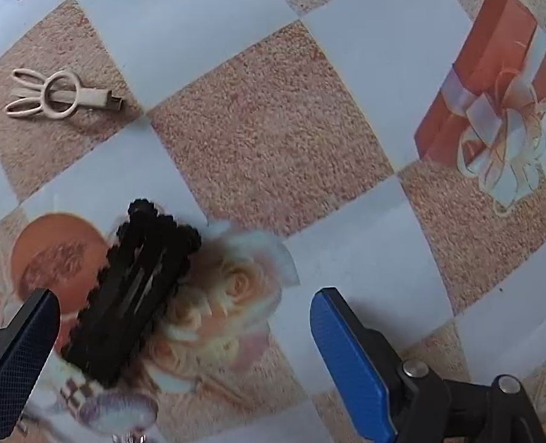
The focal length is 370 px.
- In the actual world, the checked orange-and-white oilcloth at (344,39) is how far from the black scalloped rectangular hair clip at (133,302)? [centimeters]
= 12.2
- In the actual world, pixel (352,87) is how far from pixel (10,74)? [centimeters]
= 13.7
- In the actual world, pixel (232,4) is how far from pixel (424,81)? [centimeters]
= 7.5
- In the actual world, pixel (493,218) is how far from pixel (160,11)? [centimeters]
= 15.0
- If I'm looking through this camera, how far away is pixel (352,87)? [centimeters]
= 12.2
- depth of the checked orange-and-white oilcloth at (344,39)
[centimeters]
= 11.9
